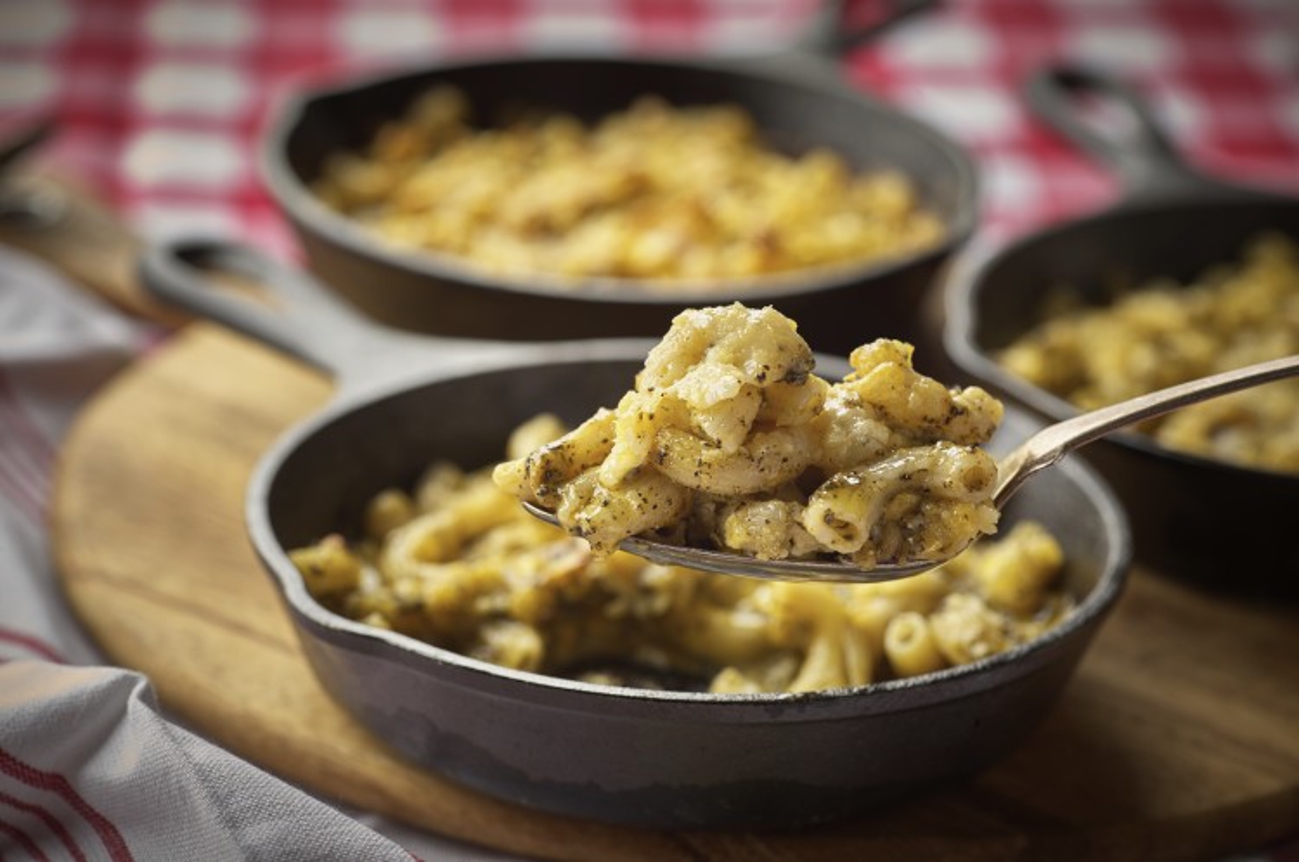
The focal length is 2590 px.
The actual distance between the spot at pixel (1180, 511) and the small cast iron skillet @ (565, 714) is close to 0.143 m.
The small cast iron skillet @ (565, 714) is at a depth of 0.392 m.
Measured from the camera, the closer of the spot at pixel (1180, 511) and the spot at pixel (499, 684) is the spot at pixel (499, 684).
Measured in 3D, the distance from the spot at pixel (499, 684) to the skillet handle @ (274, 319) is 0.138 m.
